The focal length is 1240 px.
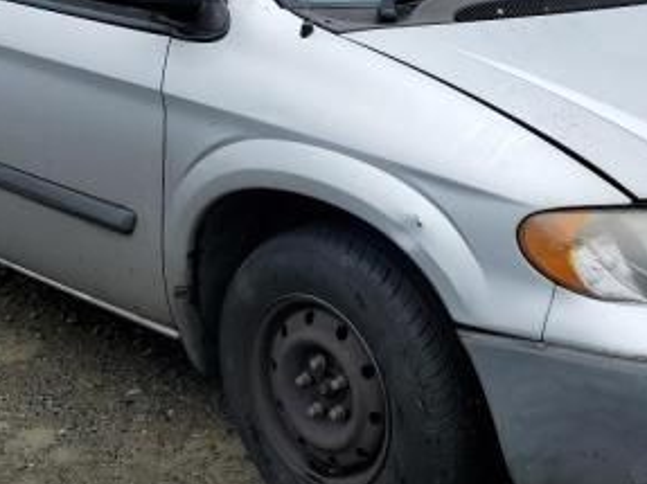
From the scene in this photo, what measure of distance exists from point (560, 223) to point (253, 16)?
3.00 ft

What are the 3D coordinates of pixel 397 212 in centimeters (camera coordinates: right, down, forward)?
(15, -6, 245)

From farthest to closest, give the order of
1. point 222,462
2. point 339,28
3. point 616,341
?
point 222,462 → point 339,28 → point 616,341

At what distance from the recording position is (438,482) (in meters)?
2.57

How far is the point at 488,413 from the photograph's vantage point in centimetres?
255

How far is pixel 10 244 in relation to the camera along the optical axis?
3.58m

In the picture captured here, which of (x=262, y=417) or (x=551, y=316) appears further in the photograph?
(x=262, y=417)

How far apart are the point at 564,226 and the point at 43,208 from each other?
5.21 ft

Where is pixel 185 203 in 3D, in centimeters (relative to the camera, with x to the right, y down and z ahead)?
(-32, -9, 290)

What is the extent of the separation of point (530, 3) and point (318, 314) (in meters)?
0.94

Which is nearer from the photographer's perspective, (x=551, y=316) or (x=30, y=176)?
(x=551, y=316)

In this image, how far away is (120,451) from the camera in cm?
328

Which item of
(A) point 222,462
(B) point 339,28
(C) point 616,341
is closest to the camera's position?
(C) point 616,341

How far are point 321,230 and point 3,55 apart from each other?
3.81 ft

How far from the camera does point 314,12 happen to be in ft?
9.14

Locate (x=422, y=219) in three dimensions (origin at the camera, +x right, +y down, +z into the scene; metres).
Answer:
(0.19, -0.04, 2.41)

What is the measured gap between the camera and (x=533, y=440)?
2.40 m

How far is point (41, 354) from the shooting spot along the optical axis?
3865 millimetres

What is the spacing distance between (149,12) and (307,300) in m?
0.82

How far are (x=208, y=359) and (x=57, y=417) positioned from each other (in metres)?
0.58

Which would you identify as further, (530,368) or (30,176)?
(30,176)

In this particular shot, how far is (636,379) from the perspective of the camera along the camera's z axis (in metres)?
2.23

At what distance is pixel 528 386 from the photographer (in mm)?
2352
